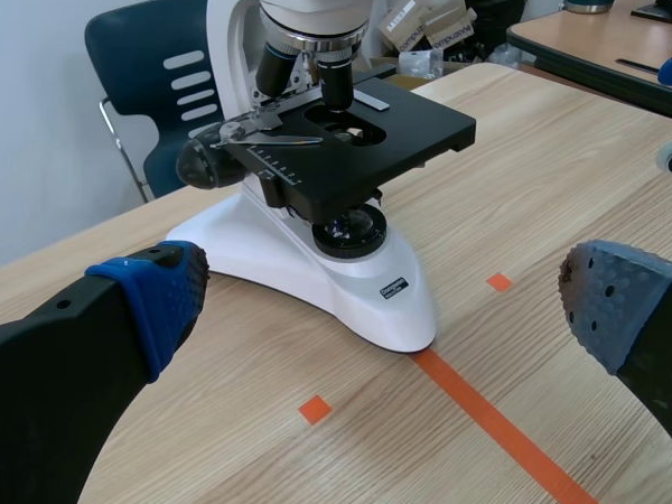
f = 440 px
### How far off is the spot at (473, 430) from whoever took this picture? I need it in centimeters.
I'd estimate 32.1 cm.

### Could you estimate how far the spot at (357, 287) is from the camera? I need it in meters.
It's roughly 0.359 m from the lens.

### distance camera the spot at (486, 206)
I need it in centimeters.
Looks like 51.2 cm.

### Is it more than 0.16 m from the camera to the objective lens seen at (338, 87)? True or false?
true

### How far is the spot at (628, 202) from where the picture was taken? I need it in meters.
Somewhere near 0.492 m.

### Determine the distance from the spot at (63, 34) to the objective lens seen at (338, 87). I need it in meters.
~1.092 m

